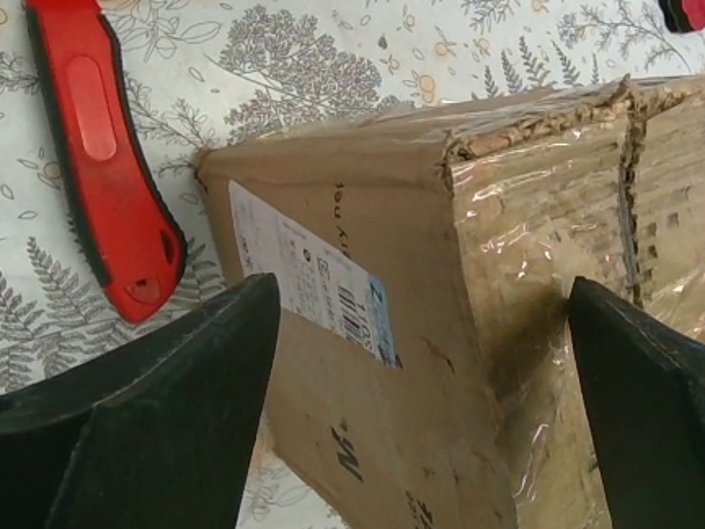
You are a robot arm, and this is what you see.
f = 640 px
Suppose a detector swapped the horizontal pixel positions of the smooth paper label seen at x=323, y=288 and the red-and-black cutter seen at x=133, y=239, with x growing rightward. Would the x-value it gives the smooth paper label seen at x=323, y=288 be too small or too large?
too small
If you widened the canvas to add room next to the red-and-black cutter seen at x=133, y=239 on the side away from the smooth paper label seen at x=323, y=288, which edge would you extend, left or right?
left
